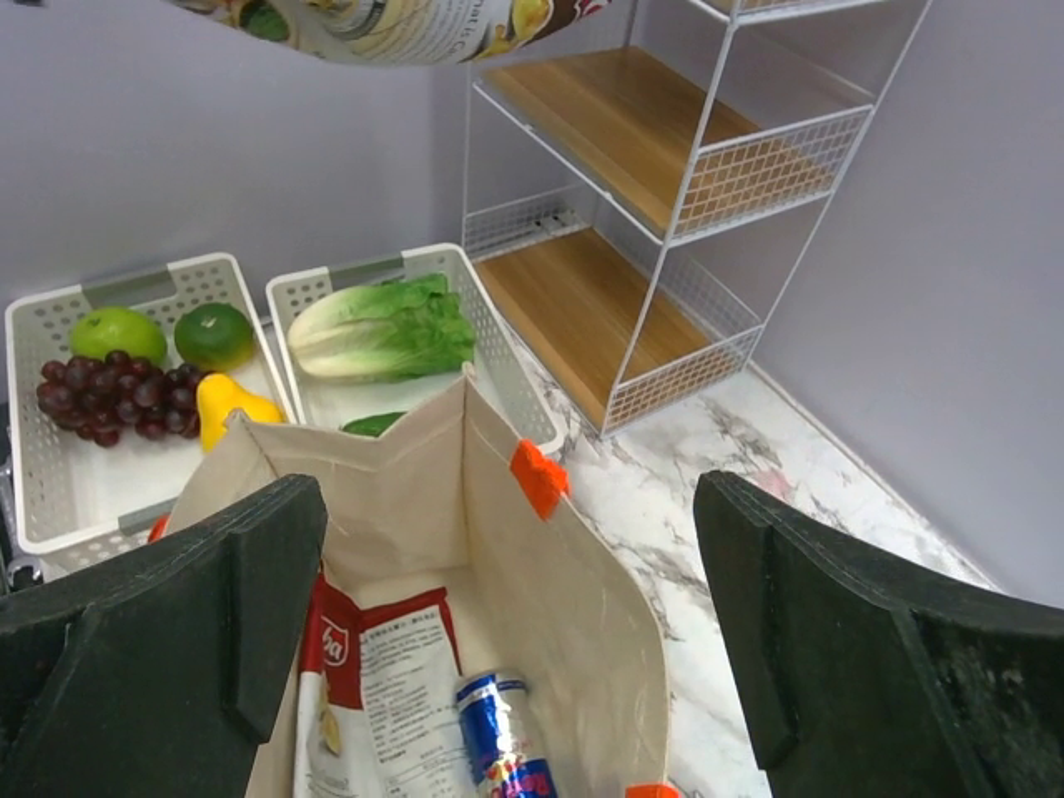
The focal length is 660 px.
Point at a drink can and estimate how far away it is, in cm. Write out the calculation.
Position in the image: (499, 732)
Opposite edges: (465, 752), (537, 730)
Size in the image = √((537 − 465)² + (752 − 730)²) = 75 px
Physical size ≈ 5.2 cm
Distance from the camera = focal length × physical size ÷ size in the image = 660 × 5.2 ÷ 75 = 45.8 cm
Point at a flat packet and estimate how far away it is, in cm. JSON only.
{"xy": [391, 682], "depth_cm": 50.1}
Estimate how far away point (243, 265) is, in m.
0.723
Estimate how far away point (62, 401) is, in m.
0.566
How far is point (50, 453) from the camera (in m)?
0.567
